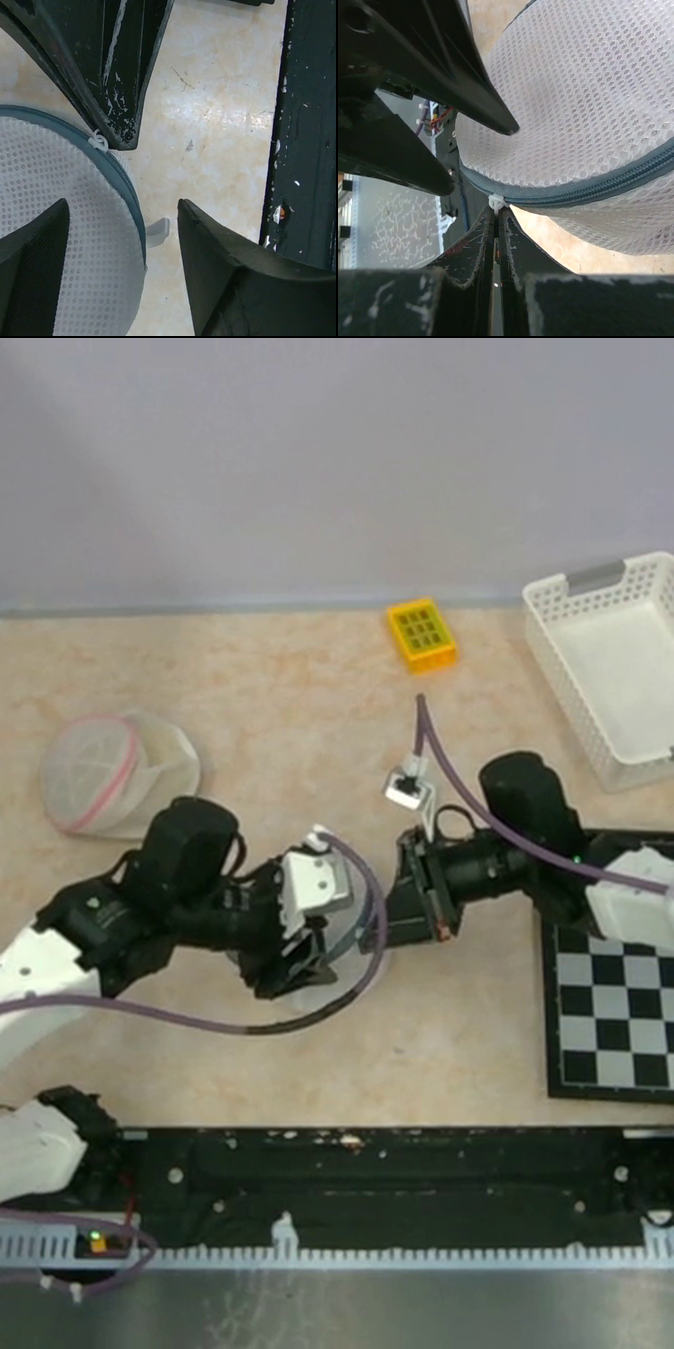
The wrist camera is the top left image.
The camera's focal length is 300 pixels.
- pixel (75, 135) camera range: 15 centimetres.
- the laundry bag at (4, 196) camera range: 17 centimetres.
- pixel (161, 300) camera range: 28 centimetres.
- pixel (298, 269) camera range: 7 centimetres.
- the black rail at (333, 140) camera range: 32 centimetres.
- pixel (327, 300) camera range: 5 centimetres.
